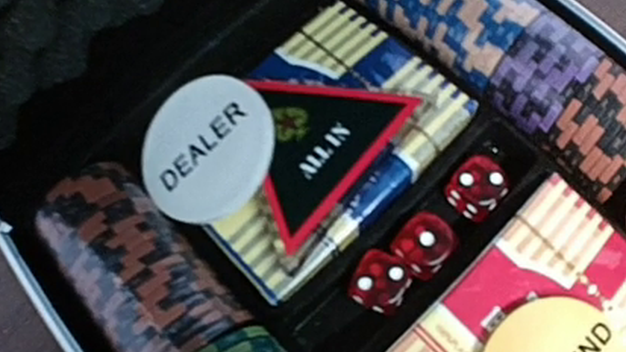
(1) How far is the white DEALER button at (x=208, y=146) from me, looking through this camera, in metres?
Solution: 0.15 m.
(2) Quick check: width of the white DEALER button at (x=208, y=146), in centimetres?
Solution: 5 cm.
